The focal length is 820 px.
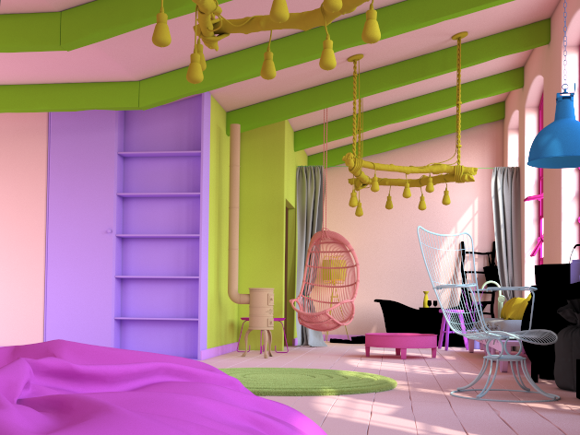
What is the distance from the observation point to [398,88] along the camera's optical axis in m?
11.6

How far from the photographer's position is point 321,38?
329 inches

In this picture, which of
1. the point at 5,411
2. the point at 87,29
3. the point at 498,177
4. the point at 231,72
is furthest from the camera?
the point at 498,177

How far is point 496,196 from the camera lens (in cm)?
1232

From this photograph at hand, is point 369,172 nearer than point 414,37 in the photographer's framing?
No

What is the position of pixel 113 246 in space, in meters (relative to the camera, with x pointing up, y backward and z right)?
(-0.33, -9.23, -2.00)

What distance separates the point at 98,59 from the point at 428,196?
779 cm

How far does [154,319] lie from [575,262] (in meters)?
4.79

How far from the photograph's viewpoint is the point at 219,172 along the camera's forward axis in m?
10.1

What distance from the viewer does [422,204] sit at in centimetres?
1021

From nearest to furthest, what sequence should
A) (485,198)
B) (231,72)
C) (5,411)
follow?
(5,411), (231,72), (485,198)

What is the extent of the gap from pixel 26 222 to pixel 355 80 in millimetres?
4145

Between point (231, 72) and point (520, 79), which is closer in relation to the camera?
point (231, 72)

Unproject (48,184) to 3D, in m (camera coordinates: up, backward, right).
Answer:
(0.38, -9.42, -2.79)

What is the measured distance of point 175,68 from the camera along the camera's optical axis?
8.50 m

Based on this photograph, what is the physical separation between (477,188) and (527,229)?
248 centimetres

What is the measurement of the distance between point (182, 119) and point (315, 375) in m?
4.03

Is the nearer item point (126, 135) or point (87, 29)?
point (87, 29)

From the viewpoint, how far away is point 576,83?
9.39 m

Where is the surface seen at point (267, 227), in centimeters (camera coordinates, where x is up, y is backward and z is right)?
(-14, -1127, -31)

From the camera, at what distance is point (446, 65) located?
10.2 metres

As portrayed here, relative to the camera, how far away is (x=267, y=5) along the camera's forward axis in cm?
754

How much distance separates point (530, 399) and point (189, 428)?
14.1 feet
